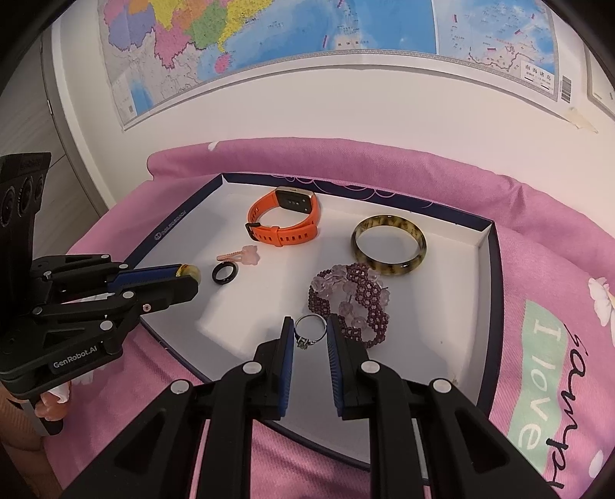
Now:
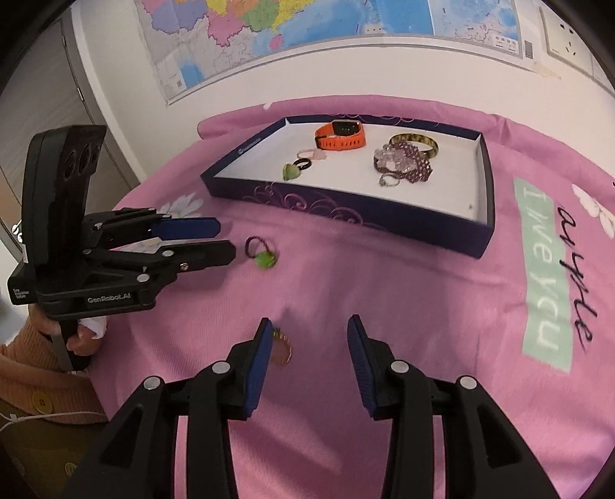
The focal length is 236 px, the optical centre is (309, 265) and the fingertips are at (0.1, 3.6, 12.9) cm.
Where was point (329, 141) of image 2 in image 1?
[263, 234]
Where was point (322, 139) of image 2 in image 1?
[254, 228]
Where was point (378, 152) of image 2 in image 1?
[316, 280]
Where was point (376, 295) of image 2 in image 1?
out of view
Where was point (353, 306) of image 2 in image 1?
out of view
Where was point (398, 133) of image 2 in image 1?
[369, 214]
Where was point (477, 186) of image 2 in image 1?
[474, 317]
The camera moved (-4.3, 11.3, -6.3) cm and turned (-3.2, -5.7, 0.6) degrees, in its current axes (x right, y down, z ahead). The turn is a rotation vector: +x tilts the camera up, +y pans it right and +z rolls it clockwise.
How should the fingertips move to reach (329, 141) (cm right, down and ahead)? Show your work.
Same point in image 1: (263, 234)
Lens distortion: too large to triangulate
Depth by eye ≈ 25.8 cm
Right of the camera ≈ 2.5 cm
Down from the camera ≈ -15.1 cm
From the fingertips = (right, down, depth) - fingertips = (2.5, -15.1, 25.8) - (0.1, 3.6, 12.9) = (2.4, -18.7, 12.9) cm
Between the fingers? no
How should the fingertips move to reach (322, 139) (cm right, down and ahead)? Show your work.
Same point in image 1: (254, 228)
Lens distortion: too large to triangulate
Depth by eye ≈ 26.1 cm
Right of the camera ≈ 1.6 cm
Down from the camera ≈ -15.6 cm
From the fingertips = (right, down, depth) - fingertips = (1.6, -15.6, 26.1) - (0.1, 3.6, 12.9) = (1.5, -19.2, 13.2) cm
Between the fingers? no
